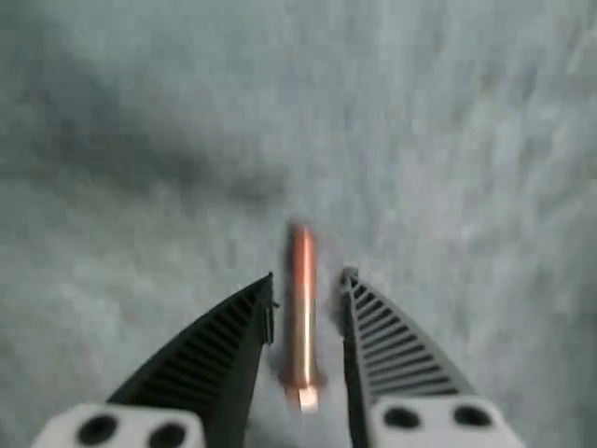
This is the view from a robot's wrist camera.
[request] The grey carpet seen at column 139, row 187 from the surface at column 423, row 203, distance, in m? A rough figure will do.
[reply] 0.11m.
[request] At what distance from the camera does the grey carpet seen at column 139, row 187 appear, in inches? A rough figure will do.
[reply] 7in.
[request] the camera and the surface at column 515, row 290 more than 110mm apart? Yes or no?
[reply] Yes.
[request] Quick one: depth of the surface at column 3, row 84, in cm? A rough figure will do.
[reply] 16cm.
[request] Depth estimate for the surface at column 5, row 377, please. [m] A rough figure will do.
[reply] 0.19m.
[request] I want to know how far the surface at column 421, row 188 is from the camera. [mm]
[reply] 165mm.
